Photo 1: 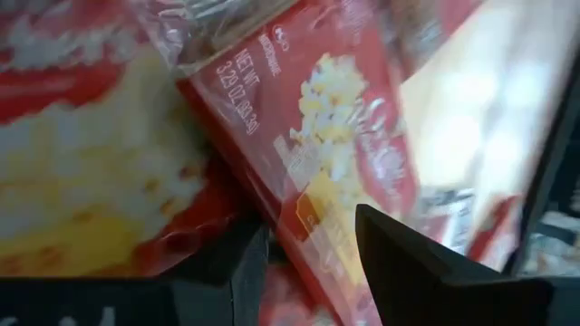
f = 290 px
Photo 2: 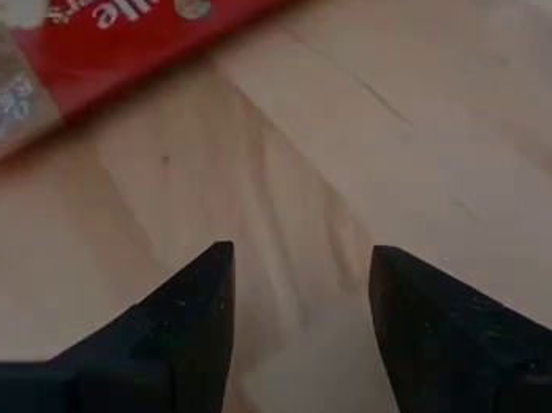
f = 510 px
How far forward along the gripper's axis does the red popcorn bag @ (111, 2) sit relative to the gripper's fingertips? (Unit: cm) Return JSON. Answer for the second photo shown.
{"value_cm": 7.4}

